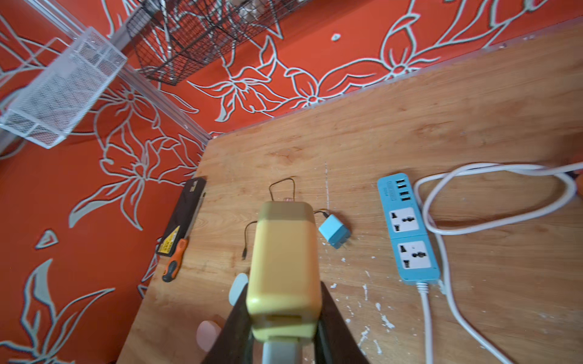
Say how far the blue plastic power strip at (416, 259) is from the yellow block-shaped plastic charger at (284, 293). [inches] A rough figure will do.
12
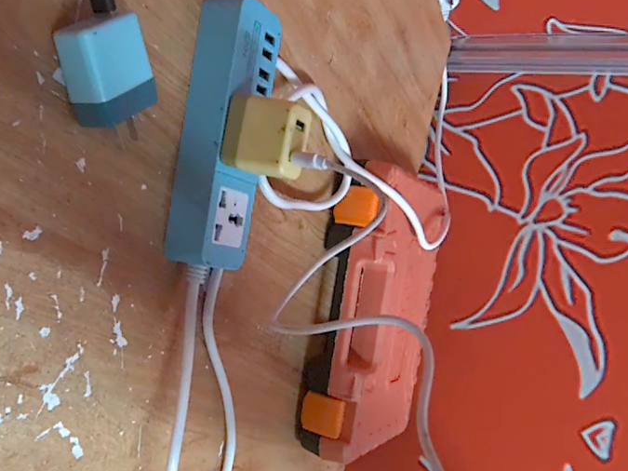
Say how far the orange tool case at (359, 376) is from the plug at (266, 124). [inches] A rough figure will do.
11
